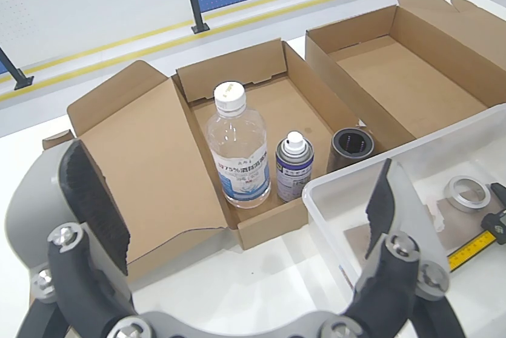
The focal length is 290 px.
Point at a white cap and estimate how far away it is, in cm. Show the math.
Pixel: (230, 98)
Edges: (227, 82), (233, 114)
Apparent size = √((233 − 227)² + (114 − 82)²) = 33 px
True size ≈ 3.2 cm
Distance from the camera = focal length × true size ÷ apparent size = 290 × 3.2 ÷ 33 = 28.1 cm
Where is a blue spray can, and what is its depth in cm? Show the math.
Pixel: (295, 169)
Edges: (276, 166), (312, 166)
Apparent size = 312 − 276 = 36 px
True size ≈ 4.2 cm
Distance from the camera = focal length × true size ÷ apparent size = 290 × 4.2 ÷ 36 = 33.8 cm
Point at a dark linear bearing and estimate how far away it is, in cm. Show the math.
Pixel: (349, 150)
Edges: (329, 153), (372, 137)
Apparent size = √((372 − 329)² + (153 − 137)²) = 46 px
True size ≈ 5.8 cm
Distance from the camera = focal length × true size ÷ apparent size = 290 × 5.8 ÷ 46 = 36.6 cm
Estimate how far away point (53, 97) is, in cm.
203.6
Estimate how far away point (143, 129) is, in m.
0.457
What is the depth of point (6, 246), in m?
0.410
